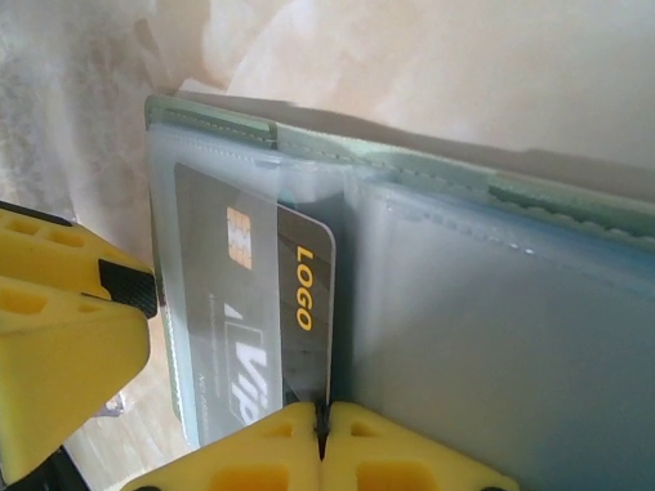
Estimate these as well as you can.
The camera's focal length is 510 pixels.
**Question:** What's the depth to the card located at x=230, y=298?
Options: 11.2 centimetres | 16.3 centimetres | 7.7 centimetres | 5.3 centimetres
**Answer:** 11.2 centimetres

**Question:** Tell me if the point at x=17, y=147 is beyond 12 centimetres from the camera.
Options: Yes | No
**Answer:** Yes

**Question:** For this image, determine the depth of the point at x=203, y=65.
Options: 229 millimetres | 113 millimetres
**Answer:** 113 millimetres

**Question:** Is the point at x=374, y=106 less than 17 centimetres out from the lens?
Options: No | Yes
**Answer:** Yes

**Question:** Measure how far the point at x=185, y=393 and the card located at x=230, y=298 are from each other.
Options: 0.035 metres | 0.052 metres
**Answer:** 0.052 metres

